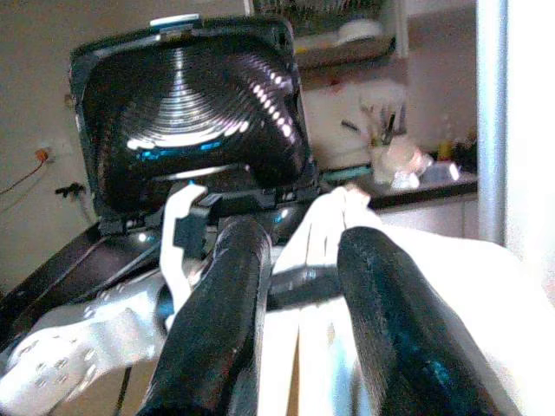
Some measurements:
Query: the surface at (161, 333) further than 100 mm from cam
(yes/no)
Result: Yes
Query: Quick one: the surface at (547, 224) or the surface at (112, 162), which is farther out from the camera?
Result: The surface at (112, 162)
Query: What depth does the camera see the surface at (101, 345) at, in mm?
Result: 244 mm
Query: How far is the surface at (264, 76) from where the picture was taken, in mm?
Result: 721 mm
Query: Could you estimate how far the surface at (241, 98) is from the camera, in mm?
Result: 718 mm
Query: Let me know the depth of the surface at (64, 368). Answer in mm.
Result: 235 mm
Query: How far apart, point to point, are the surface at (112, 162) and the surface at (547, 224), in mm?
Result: 717 mm
